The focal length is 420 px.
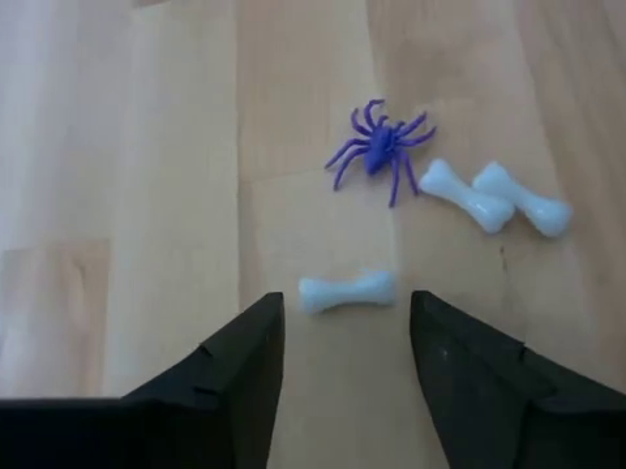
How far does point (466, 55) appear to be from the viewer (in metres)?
0.124

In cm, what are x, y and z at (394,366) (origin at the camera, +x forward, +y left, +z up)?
(10.5, -2.0, -3.3)

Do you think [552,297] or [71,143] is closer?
[552,297]

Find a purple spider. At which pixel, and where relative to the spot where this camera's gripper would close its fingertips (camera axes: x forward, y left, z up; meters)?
(380, 145), offset (0.011, -0.010, 0.045)

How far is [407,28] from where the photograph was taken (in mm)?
131

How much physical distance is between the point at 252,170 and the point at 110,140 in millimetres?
54

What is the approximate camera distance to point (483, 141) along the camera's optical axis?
116 millimetres

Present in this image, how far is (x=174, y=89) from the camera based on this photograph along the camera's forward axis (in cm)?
14.3

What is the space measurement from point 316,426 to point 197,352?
0.158 feet

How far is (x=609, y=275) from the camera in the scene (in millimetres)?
101

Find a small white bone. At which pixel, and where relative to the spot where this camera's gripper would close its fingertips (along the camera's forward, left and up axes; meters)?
(346, 289), offset (0.003, 0.001, 0.005)

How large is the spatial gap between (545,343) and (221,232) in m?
0.090

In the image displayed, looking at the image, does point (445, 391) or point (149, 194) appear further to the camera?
point (149, 194)

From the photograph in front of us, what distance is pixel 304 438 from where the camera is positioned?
10.5 centimetres

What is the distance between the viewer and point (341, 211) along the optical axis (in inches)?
4.68

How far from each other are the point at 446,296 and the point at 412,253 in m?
0.014

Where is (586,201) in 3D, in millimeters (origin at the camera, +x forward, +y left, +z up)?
(106, -69, 8)

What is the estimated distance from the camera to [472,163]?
0.115 metres

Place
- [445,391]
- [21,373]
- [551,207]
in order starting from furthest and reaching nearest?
[21,373], [551,207], [445,391]
